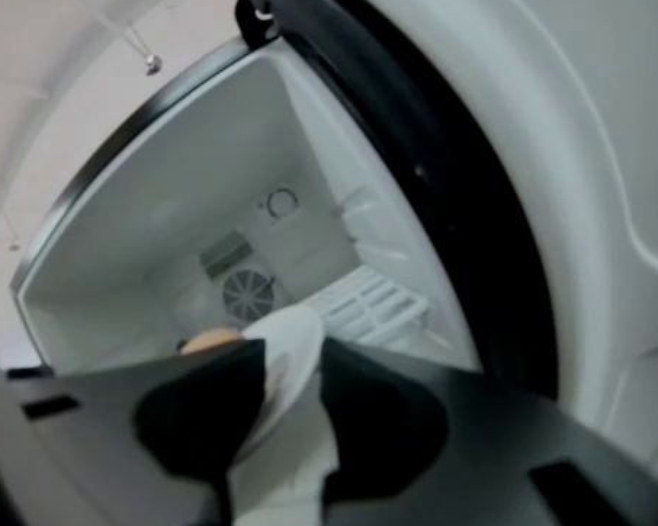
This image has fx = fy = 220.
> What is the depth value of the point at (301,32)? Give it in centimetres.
6.5 cm
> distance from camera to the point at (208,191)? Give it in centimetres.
20.7 cm
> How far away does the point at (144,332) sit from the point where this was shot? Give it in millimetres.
265 mm
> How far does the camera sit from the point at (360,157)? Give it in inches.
4.4 in
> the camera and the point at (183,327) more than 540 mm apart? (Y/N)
N
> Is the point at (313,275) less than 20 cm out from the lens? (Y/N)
N
